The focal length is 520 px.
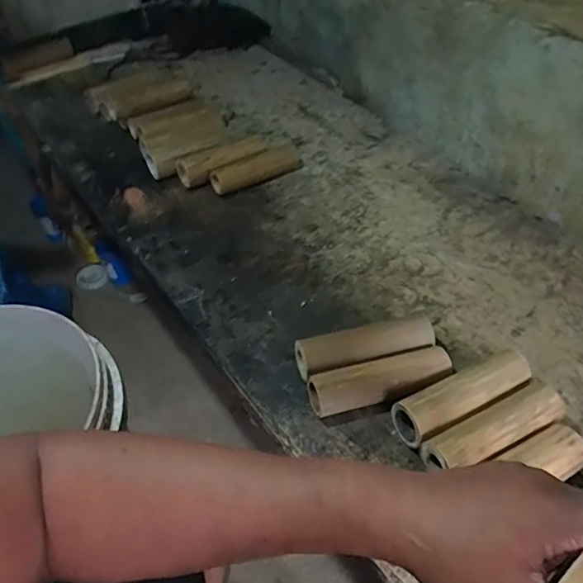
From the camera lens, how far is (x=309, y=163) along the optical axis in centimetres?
105.8

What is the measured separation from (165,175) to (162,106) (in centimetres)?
21.3

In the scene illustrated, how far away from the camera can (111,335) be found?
1413 mm

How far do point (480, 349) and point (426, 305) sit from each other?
0.104 m

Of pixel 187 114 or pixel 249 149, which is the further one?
pixel 187 114

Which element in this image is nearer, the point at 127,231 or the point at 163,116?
the point at 127,231

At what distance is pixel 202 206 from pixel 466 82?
57.8cm

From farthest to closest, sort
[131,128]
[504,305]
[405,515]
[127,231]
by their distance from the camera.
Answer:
[131,128] → [127,231] → [504,305] → [405,515]

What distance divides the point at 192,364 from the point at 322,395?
35.15 inches

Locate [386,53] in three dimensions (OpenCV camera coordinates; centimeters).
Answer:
(21.4, -53.9, 116.8)

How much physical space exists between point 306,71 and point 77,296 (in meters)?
0.856

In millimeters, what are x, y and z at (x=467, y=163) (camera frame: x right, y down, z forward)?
(374, -273, 1097)

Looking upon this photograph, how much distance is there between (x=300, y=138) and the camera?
1136mm

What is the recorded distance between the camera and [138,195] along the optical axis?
3.144 feet

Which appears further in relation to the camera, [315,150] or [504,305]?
[315,150]

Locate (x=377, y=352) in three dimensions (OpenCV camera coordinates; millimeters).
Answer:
(110, 77, 659)

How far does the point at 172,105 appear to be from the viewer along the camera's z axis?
114.6cm

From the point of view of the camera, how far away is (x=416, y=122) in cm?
115.5

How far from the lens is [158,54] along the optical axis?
130.8 cm

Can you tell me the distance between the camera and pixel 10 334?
833 mm

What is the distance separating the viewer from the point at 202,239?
0.905 m

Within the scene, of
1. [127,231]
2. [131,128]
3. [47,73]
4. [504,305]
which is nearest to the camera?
[504,305]

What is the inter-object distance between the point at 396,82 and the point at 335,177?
1.072 feet
